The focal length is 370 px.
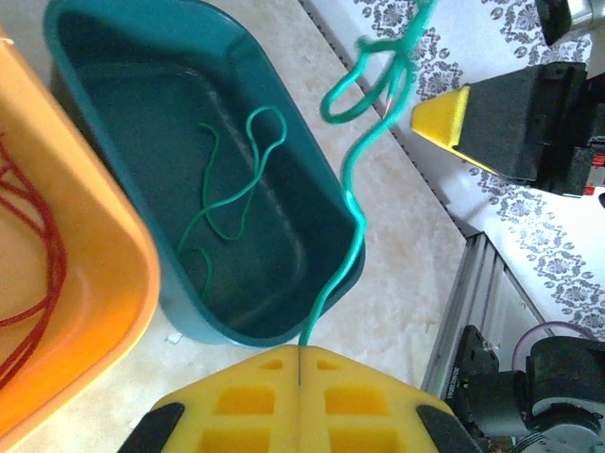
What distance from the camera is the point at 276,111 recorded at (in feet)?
1.014

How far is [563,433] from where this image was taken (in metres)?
0.312

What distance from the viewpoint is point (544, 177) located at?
7.76 inches

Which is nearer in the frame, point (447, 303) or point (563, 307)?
point (447, 303)

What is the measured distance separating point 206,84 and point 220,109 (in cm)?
2.5

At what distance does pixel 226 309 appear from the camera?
0.267 metres

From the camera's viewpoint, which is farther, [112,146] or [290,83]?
[290,83]

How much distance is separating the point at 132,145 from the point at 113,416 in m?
0.176

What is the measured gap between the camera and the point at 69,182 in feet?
0.636

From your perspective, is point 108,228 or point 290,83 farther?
point 290,83

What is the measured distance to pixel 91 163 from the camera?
0.179 metres

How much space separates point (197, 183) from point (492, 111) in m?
0.207

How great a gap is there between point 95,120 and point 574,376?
40.7 centimetres

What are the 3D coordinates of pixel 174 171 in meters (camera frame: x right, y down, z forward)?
(-0.092, -0.044, 0.281)

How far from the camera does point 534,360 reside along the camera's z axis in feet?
1.150

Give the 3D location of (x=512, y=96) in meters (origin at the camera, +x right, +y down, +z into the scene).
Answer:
(0.115, -0.071, 0.196)

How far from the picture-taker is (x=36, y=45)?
0.250m
